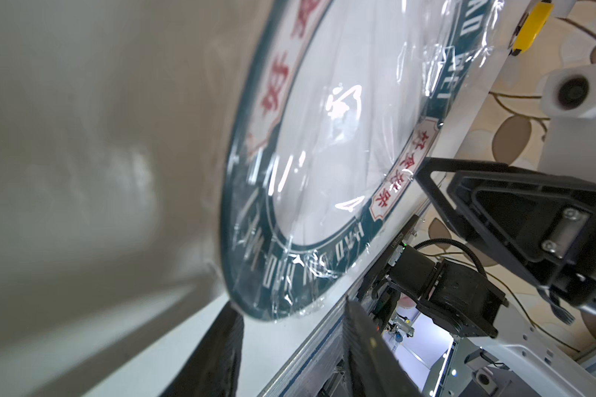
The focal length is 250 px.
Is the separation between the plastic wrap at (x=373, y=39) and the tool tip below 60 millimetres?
no
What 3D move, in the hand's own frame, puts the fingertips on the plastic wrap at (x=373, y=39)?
right by 27 millimetres / up by 87 millimetres / forward by 32 millimetres
